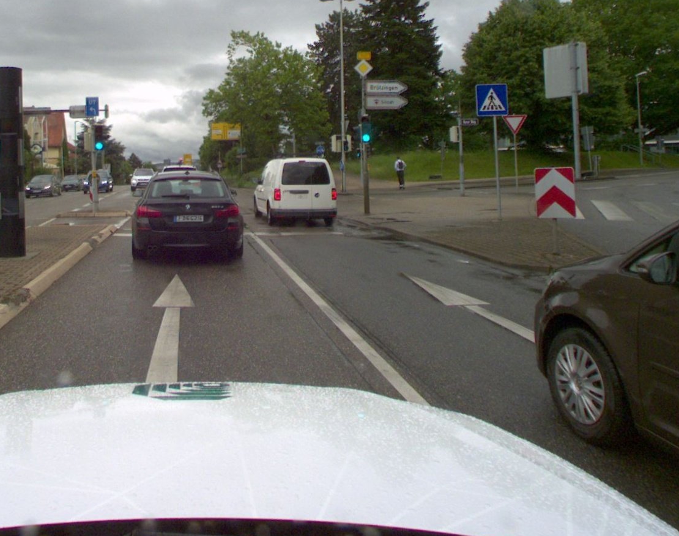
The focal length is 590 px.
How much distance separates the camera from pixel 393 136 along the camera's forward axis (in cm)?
5982

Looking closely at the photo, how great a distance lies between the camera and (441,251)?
36.2 feet

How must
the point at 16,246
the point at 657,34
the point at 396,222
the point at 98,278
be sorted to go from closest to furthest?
the point at 98,278
the point at 16,246
the point at 396,222
the point at 657,34

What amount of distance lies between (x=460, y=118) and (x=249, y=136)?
39.3 metres

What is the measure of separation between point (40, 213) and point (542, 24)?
4569 cm

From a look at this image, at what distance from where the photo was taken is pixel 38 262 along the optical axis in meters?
8.13

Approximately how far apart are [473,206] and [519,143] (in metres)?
39.6

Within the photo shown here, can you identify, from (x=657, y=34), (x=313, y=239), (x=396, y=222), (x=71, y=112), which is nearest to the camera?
(x=313, y=239)

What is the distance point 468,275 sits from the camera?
894 centimetres

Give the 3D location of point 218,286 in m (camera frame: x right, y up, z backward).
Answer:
(-1.55, -0.26, -7.54)

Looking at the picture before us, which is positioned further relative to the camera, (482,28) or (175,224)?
(482,28)

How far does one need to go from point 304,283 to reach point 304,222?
798 cm

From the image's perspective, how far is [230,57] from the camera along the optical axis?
164 feet

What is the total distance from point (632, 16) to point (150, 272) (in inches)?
2755

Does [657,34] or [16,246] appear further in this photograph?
[657,34]

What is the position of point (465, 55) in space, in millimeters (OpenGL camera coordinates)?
(10690, 18556, -54950)

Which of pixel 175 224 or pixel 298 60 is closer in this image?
pixel 175 224

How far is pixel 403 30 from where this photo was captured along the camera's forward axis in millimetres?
54731

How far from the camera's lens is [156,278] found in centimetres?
790

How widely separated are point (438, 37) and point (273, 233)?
159 ft

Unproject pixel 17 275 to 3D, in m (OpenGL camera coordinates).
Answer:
(-4.14, -0.20, -7.09)

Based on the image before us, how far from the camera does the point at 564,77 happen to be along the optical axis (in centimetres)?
3852

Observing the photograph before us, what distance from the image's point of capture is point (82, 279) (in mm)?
7540
